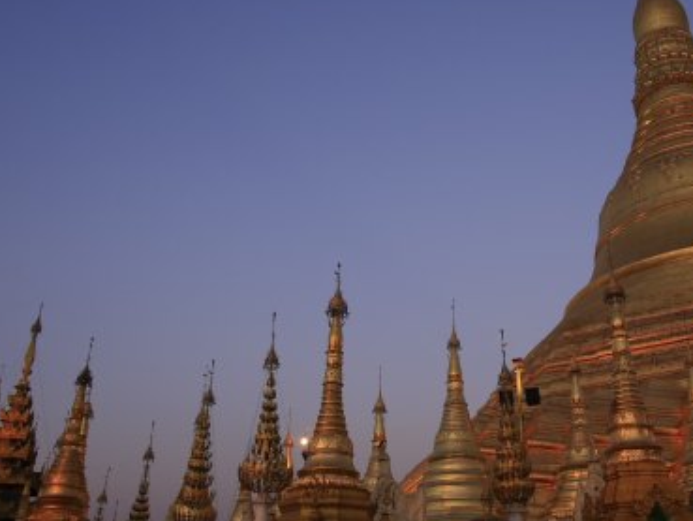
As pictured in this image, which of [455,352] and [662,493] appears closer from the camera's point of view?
[662,493]

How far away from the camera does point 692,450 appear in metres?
20.3

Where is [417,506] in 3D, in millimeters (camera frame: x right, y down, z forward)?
(1773, 5977, 19695)

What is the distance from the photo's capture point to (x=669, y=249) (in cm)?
3345

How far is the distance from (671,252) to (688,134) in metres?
7.96

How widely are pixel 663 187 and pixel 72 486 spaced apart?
28.3 metres

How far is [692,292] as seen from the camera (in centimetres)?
3005

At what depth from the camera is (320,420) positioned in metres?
13.0

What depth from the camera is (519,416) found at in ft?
45.7

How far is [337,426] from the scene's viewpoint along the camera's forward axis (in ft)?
42.3

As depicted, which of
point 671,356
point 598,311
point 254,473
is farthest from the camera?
point 598,311

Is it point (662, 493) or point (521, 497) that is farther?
point (521, 497)

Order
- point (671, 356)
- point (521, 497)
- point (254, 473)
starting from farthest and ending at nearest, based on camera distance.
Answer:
point (671, 356) > point (254, 473) > point (521, 497)

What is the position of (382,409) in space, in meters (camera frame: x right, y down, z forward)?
(1.19, 4.74, 25.91)

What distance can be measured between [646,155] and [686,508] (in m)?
30.1

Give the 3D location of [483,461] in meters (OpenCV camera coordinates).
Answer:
(3.66, 5.32, 21.21)

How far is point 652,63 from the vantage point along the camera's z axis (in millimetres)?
41380

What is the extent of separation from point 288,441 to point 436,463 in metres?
3.85

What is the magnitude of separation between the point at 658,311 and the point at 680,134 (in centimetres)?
1215

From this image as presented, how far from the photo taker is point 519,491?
13593 millimetres

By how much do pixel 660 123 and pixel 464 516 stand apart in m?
26.7

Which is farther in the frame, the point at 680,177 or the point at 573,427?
the point at 680,177

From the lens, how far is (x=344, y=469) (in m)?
12.4
